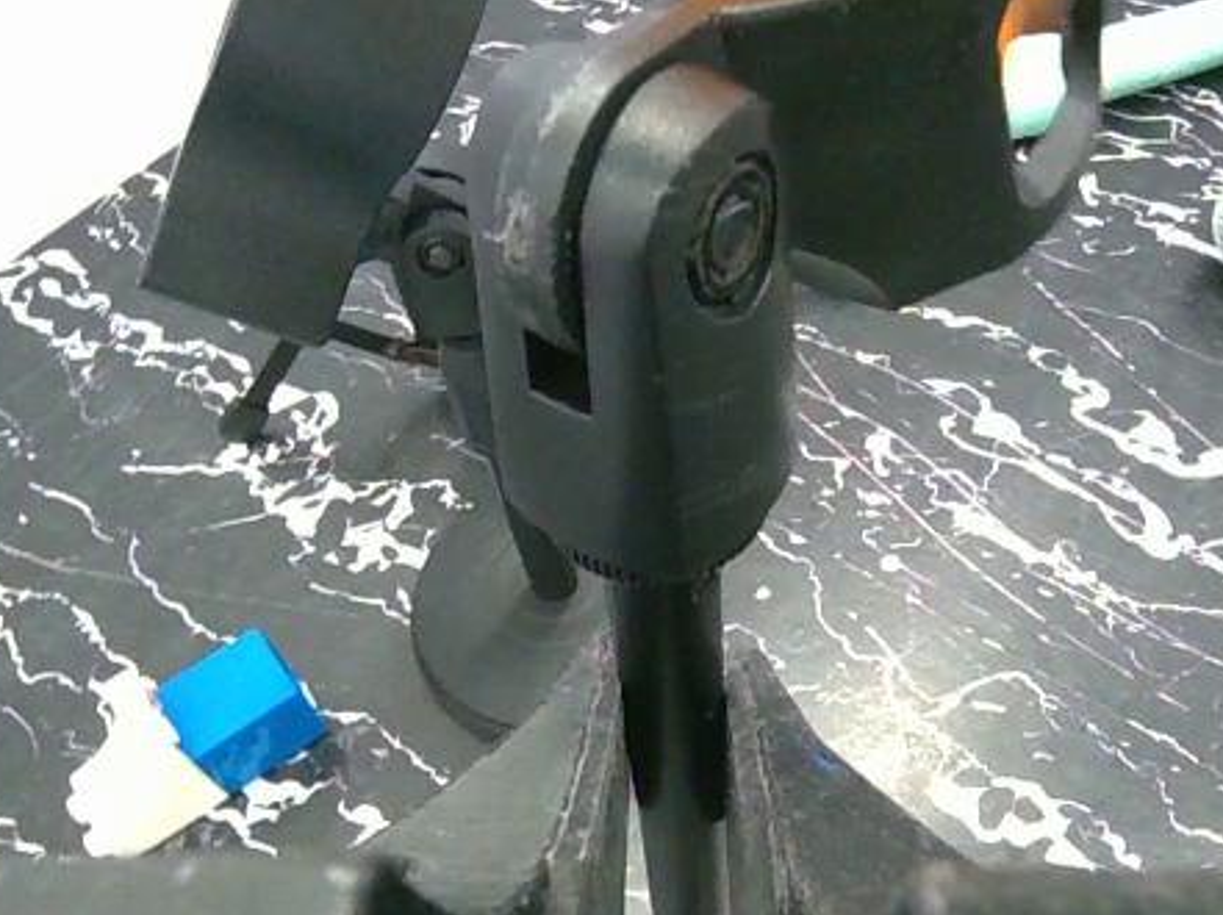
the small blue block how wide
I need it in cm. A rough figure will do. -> Approximately 4 centimetres
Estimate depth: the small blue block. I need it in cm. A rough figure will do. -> Approximately 35 centimetres
